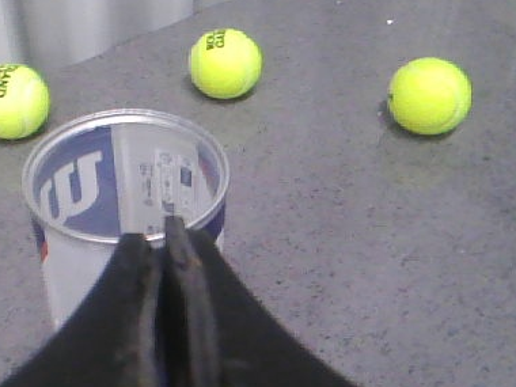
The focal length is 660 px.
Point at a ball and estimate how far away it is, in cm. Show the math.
Position in the image: (10, 99)
Endpoints: (10, 64), (10, 139)
Span in pixels = 139 - 64 = 75 px
Real span ≈ 6.4 cm
Distance = focal length × real span / span in pixels = 660 × 6.4 / 75 = 56.3 cm
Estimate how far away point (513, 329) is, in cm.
42.2
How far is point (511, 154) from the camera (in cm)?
55.8
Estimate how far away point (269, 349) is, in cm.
8.0
